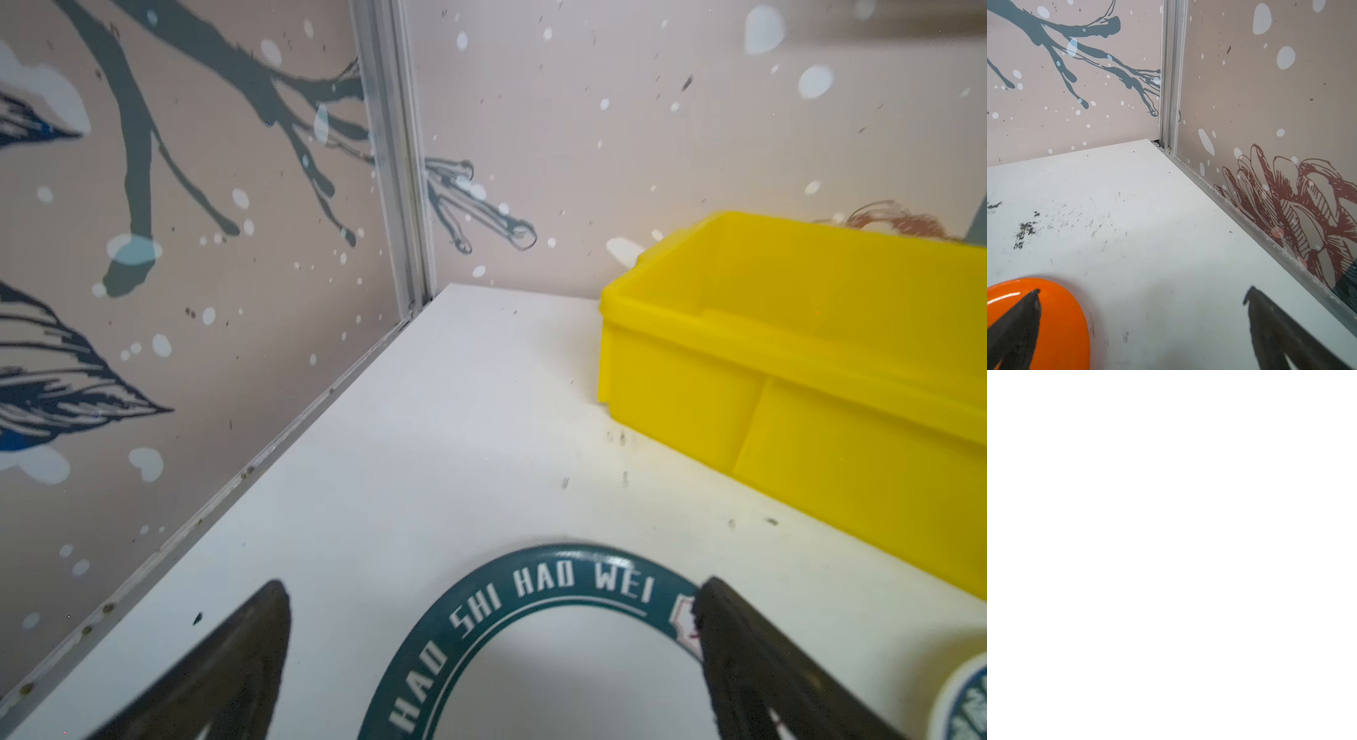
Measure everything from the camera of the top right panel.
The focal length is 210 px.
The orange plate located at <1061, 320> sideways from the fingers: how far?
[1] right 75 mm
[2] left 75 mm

[2] left 75 mm

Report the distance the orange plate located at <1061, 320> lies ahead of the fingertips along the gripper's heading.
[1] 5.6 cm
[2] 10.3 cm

[1] 5.6 cm

